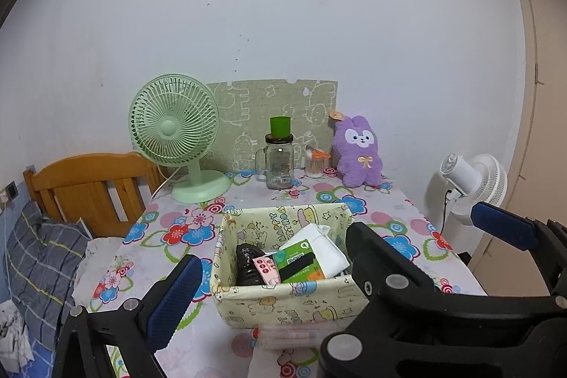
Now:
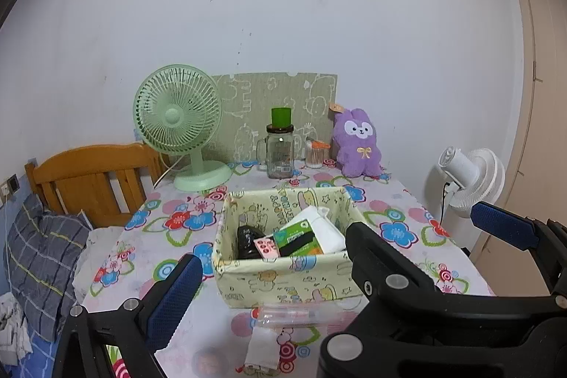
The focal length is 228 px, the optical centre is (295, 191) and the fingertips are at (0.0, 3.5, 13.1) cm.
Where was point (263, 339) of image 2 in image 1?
[264, 360]
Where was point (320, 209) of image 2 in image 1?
[320, 227]
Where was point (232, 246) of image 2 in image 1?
[231, 267]
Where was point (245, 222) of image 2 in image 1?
[244, 240]
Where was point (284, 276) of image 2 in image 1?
[284, 301]
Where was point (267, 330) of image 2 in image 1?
[267, 351]
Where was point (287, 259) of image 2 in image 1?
[287, 285]
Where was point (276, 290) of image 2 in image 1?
[276, 313]
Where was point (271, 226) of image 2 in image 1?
[270, 243]
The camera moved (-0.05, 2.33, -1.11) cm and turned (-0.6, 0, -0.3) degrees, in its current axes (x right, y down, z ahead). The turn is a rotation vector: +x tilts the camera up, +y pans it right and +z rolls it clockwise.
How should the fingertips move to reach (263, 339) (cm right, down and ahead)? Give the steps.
Same point in image 1: (264, 360)
Lens distortion: too large to triangulate
Estimated depth ≈ 22.7 cm
Right of the camera ≈ -3.8 cm
Down from the camera ≈ 17.5 cm
From the fingertips = (right, down, depth) − fingertips = (-3.8, 17.5, 22.7) − (0.0, 3.5, 13.1) = (-3.8, 14.0, 9.6) cm
Is that point where the fingertips would close? no
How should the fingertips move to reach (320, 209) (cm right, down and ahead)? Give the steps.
Same point in image 1: (320, 227)
Lens distortion: small
Corrected for the turn = (320, 227) rotated by (0.6, 0, 0.3) degrees = (320, 225)
Disparity in y = 225 − 209 = 16 px
Pixels from centre = 225 − 191 = 34 px
Depth = (focal length × move down − pixels from centre × move ahead) / disparity = (228 × 2.33 − 34 × (-1.11)) / 16 = (531.24 − (-37.74)) / 16 = 568.98 / 16 = 35.6 cm
Right of the camera = (x − centre x) × depth / focal length = (320 − 295) × 35.6 / 228 = 3.9 cm
Down from the camera = (y − centre y) × depth / focal length = (209 − 191) × 35.6 / 228 = 2.8 cm
From the fingertips = (right, down, depth) − fingertips = (3.9, 2.8, 35.6) − (0.0, 3.5, 13.1) = (3.9, -0.7, 22.5) cm
Is that point where the fingertips would close? no
